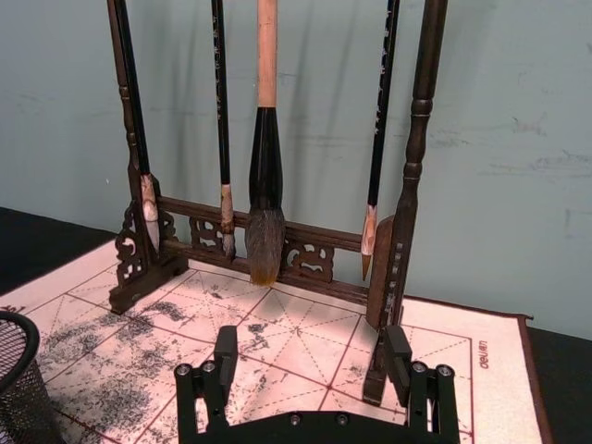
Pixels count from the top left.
Seen from the camera, of the point at <450, 376> and the point at <275, 154> the further one is the point at <275, 154>.
The depth of the point at <323, 196> is 390 mm.
The point at <32, 388> lies at roughly 182 mm from the camera.
The point at <97, 326> lies at roughly 337 mm from the camera.
